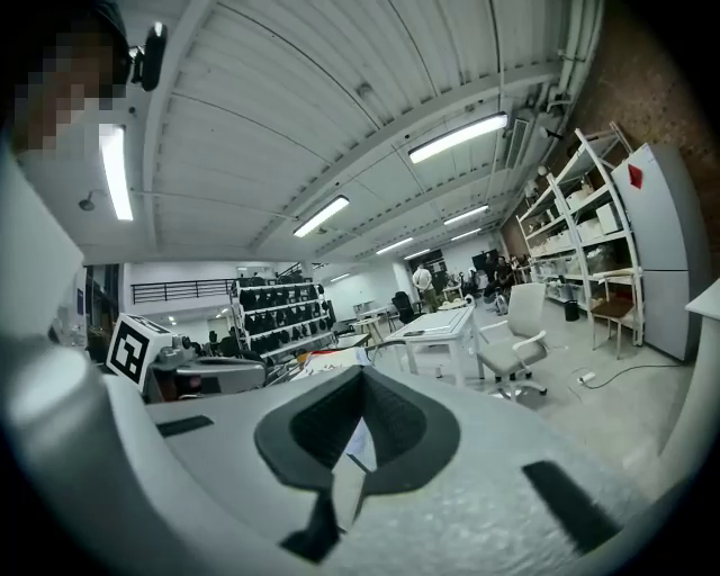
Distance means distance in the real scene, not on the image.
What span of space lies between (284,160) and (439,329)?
2403mm

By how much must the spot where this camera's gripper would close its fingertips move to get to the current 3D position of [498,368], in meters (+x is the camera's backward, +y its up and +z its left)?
(-0.824, -0.566, -0.983)

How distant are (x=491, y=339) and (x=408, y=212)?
341.0cm

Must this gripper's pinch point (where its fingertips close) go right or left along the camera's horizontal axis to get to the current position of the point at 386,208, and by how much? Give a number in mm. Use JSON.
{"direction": "right", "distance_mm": 557}

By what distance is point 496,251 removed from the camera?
4162mm

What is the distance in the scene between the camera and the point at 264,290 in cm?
299.1

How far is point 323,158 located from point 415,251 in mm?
3933

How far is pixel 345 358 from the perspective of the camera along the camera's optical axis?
701 mm

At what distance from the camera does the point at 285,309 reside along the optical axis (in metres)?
3.253

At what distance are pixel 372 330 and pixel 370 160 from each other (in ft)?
10.142

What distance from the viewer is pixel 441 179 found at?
9.263 feet

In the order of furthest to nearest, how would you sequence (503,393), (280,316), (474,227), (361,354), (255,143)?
(474,227)
(280,316)
(255,143)
(503,393)
(361,354)

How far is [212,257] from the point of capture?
2677mm

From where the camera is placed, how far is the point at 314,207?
9.013 ft

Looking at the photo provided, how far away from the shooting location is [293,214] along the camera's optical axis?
250.9 centimetres

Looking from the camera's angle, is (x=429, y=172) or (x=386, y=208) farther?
(x=386, y=208)

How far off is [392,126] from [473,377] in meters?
2.927

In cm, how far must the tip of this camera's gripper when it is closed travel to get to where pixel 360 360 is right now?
63.9

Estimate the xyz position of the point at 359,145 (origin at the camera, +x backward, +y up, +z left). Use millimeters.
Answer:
(-1712, 1635, 29)

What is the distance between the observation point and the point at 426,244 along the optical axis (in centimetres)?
484.1

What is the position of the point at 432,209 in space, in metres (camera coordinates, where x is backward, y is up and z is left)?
(-4.003, 1.862, -1.830)

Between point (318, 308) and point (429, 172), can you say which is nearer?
point (429, 172)

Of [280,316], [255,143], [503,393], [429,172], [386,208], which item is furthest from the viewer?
[386,208]

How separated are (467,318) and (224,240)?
4074mm

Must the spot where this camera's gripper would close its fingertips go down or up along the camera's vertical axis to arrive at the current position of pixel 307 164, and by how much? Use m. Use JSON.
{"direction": "up", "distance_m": 1.536}

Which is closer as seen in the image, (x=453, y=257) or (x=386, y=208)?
(x=386, y=208)

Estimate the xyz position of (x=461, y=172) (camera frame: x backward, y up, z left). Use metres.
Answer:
(-2.656, 2.108, -1.931)
